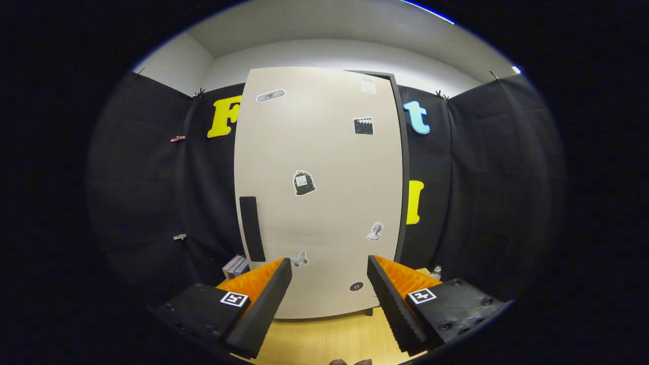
Less than 750mm from the camera: is that where the tall beige shoe cabinet at pixel x=324, y=152 is?
Yes.
Estimate depth: the point at x=428, y=123. Use millimetres. Just the number.
934
how far away is the point at x=383, y=174 from the camera in this shot
Use millimetres. Just the number.
363
